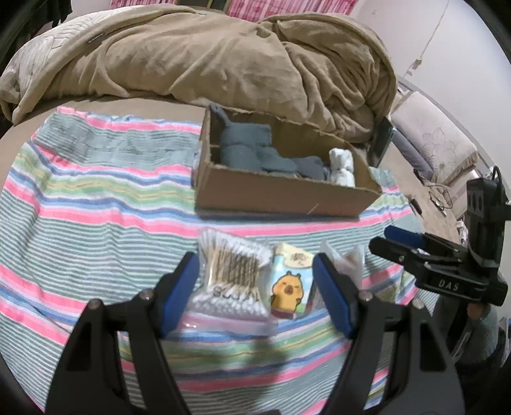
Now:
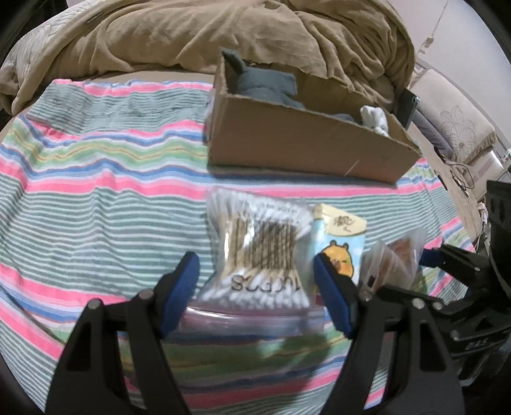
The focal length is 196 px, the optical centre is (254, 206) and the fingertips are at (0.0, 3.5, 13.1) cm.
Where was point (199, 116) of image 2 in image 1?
[188, 160]
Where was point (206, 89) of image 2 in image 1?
[195, 131]
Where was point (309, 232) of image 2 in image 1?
[268, 264]
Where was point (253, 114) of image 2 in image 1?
[229, 179]
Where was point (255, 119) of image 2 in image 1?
[231, 182]
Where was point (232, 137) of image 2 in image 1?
[215, 191]
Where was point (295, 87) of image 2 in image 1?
[269, 137]
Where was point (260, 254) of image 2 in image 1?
[233, 275]
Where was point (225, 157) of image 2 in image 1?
[209, 204]
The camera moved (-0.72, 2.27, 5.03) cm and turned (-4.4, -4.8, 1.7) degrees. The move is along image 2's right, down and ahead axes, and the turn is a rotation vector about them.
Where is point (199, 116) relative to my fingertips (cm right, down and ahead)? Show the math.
In image 1: (188, 160)
Lens distortion: too large to triangulate
Estimated depth ≈ 19.6 cm
Right of the camera ≈ -6.1 cm
Down from the camera ≈ -10.0 cm
From the fingertips = (right, down, depth) − fingertips = (-6.1, -10.0, 19.6) − (0.0, 3.5, 13.1) = (-6.1, -13.5, 6.5) cm
Is that point where the fingertips would close? no
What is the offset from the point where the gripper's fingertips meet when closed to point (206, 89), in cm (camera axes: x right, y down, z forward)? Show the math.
In image 1: (195, 131)
Lens distortion: too large to triangulate
Estimated depth ≈ 21.6 cm
Right of the camera ≈ -6.1 cm
Down from the camera ≈ -15.1 cm
From the fingertips = (right, down, depth) − fingertips = (-6.1, -15.1, 21.6) − (0.0, 3.5, 13.1) = (-6.1, -18.6, 8.5) cm
Is that point where the fingertips would close? no
